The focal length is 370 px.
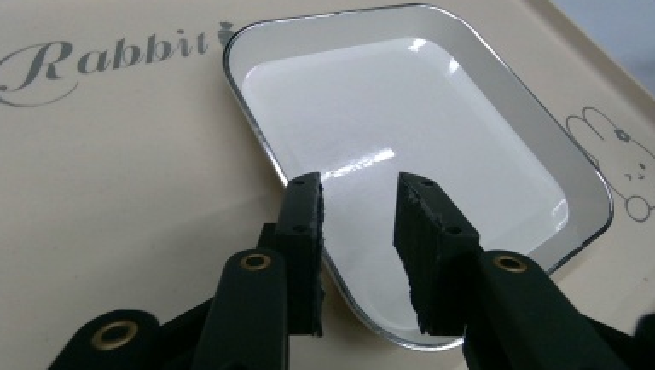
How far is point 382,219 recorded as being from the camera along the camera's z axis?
160 millimetres

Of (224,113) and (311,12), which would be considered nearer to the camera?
(224,113)

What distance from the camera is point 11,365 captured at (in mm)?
103

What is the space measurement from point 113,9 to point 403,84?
15.2cm

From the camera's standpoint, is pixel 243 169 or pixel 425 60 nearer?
pixel 243 169

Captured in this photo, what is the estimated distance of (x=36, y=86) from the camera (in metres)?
0.15

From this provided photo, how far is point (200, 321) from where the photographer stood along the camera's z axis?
66mm

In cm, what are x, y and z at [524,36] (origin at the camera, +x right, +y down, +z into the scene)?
(14.6, -11.0, 27.2)

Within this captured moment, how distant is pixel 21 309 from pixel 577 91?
1.040ft

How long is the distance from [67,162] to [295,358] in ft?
0.36

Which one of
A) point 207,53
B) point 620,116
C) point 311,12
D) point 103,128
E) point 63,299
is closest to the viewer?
point 63,299

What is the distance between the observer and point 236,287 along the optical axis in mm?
63

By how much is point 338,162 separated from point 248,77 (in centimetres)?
6.1

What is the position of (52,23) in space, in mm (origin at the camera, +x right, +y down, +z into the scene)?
(-123, -72, 163)

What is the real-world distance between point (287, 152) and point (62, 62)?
0.10 meters

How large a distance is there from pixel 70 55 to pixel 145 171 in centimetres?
6.7

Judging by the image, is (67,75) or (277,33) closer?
(67,75)

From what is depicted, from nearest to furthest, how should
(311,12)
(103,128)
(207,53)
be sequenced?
(103,128)
(207,53)
(311,12)

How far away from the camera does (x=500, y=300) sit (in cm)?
6.1

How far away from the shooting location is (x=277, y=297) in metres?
0.06

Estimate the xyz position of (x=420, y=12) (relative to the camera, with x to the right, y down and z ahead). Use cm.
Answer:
(5.7, -10.6, 22.6)

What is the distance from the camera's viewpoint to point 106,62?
0.16 m

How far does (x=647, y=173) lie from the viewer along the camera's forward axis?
22.8 cm
